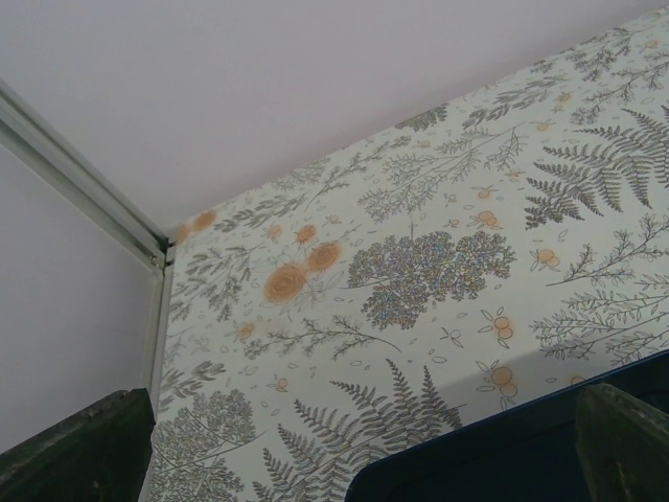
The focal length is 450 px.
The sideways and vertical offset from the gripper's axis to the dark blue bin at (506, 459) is 8 centimeters to the right and 14 centimeters down.
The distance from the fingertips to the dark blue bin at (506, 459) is 19 centimeters.
